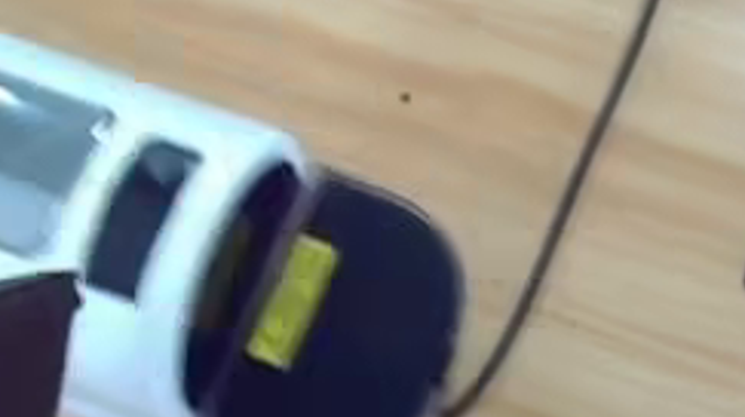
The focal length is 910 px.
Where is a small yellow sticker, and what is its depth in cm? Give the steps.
Location: (292, 302)
Edge pixels: (265, 363), (324, 241)
Size in pixels = sqrt((324 - 265)**2 + (363 - 241)**2) = 136 px
Physical size ~ 4.6 cm
Depth = focal length * physical size / size in pixels = 910 * 4.6 / 136 = 30.8 cm
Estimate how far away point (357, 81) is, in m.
0.523
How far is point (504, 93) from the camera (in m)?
0.517
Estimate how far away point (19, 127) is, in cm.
26.9
